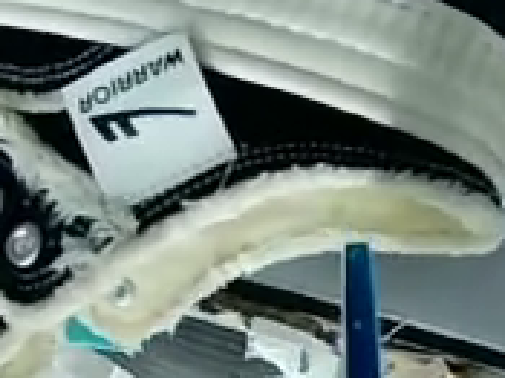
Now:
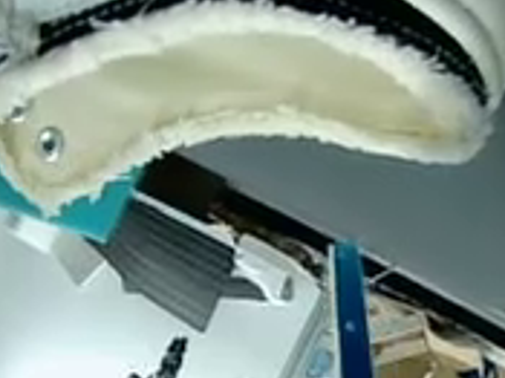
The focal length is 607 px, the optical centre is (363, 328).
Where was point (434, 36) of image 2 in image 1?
[454, 164]
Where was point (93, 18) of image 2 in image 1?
[179, 197]
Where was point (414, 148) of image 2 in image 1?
[445, 246]
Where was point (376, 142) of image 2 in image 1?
[412, 246]
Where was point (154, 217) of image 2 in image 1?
hidden
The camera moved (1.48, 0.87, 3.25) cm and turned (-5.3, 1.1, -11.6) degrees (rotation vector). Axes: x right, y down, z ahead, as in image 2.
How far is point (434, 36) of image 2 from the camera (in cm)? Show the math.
Same point in image 1: (454, 164)
Lens distortion: too large to triangulate
Depth: about 10.5 cm
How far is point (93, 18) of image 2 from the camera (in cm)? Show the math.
Same point in image 1: (179, 197)
Lens distortion: too large to triangulate
Depth: about 9.7 cm
